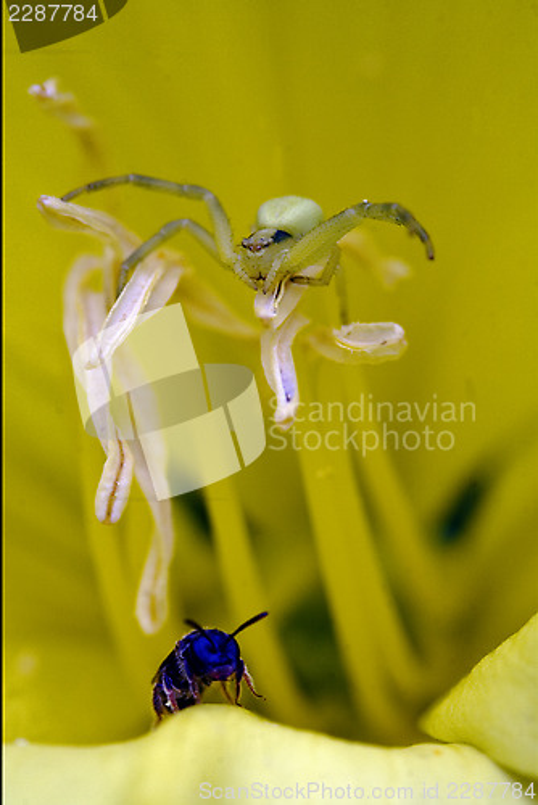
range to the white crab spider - 0.090 m.
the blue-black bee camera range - 0.084 m.
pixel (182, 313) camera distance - 0.098 m.
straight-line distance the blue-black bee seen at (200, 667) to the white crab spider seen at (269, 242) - 0.020 m.
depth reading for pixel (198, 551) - 0.105 m.
